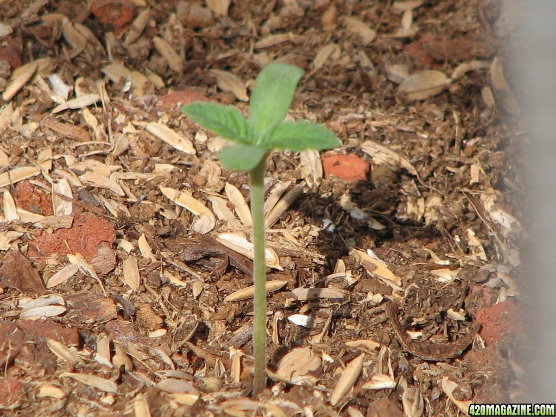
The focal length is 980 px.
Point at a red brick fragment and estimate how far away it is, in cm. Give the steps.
Position in the image: (75, 238)
Opposite edges: (29, 248), (113, 228)
Size in the image = sqrt((113 - 29)^2 + (248 - 228)^2) = 86 px
Real size: about 1.5 cm
Depth = focal length * real size / size in the image = 980 * 1.5 / 86 = 17.1 cm
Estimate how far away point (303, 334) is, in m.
0.169
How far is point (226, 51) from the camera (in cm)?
22.7
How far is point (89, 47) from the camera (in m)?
0.219
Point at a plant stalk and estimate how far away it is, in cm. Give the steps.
Position in the image: (259, 276)
Opposite edges: (259, 393), (260, 159)
Size in the image = sqrt((260 - 259)^2 + (393 - 159)^2) = 234 px
Real size: about 3.4 cm
Depth = focal length * real size / size in the image = 980 * 3.4 / 234 = 14.2 cm
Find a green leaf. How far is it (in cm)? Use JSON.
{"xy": [301, 137], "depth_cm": 12.9}
